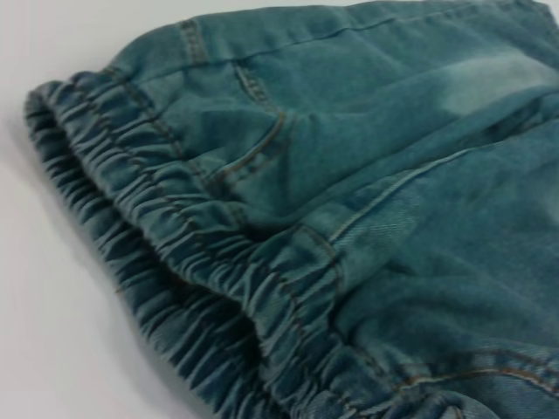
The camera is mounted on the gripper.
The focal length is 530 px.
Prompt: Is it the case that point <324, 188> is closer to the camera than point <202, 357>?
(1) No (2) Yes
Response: (1) No

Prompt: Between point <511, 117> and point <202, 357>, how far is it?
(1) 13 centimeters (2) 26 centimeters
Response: (2) 26 centimeters

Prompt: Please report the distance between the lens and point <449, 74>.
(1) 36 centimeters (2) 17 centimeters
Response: (1) 36 centimeters

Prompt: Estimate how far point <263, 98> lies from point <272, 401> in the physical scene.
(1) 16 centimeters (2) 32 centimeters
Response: (1) 16 centimeters

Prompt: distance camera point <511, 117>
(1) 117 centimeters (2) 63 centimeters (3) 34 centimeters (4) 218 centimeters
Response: (3) 34 centimeters

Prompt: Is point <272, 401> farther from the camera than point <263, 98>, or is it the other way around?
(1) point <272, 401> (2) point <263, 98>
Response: (2) point <263, 98>

